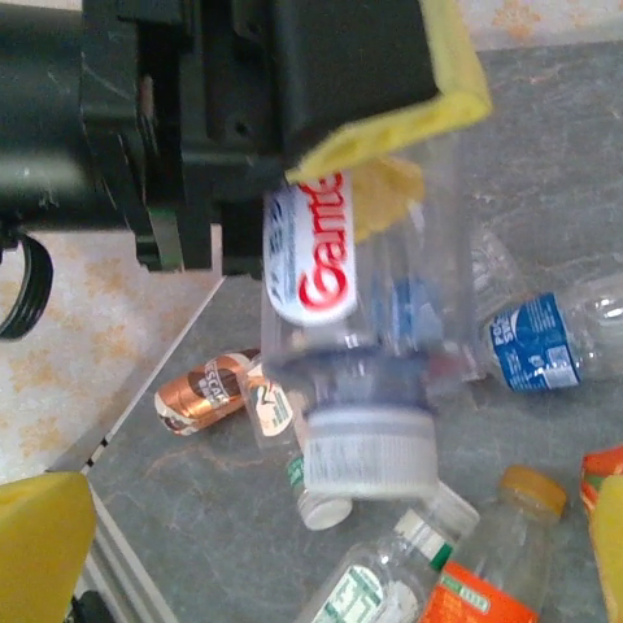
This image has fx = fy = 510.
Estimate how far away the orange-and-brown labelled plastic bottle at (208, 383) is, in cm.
51.9
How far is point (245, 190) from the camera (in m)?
0.116
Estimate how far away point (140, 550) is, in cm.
50.8
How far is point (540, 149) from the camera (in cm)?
50.1
